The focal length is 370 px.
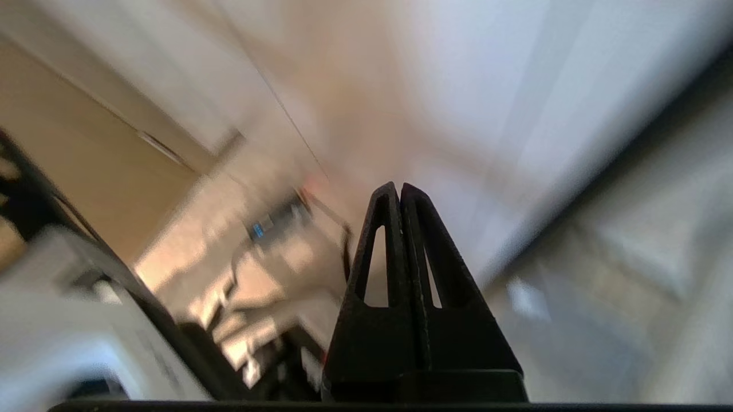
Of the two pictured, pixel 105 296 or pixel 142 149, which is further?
pixel 142 149

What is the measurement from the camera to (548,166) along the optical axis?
0.351 meters

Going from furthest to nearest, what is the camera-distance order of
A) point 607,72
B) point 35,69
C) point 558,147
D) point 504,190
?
1. point 35,69
2. point 504,190
3. point 558,147
4. point 607,72

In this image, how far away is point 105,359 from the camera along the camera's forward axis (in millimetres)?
274

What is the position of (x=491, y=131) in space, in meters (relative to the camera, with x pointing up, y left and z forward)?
(0.074, -0.122, 0.361)

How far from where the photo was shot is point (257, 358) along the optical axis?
92.3 cm

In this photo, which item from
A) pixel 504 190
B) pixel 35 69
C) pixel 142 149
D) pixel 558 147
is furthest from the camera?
pixel 142 149

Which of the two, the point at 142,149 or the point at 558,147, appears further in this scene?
the point at 142,149

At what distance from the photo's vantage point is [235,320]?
968mm

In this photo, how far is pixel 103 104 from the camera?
94.9 centimetres

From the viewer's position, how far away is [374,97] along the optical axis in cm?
45.0

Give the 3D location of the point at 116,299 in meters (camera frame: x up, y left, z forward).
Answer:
(-0.083, 0.225, 0.328)

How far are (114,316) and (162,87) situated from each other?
0.940 metres

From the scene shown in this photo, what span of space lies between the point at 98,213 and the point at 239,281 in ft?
1.528

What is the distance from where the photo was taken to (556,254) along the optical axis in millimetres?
388

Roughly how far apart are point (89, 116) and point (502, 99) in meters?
1.047

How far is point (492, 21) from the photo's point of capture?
24.8cm

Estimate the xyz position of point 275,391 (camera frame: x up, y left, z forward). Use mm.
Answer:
(-453, 227, 901)

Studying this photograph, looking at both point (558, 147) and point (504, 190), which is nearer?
point (558, 147)

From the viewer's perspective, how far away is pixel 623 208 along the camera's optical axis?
1.003 ft

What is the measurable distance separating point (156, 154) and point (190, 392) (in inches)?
41.28

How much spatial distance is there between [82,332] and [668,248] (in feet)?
1.585

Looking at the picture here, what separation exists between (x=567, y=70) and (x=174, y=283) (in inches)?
54.52
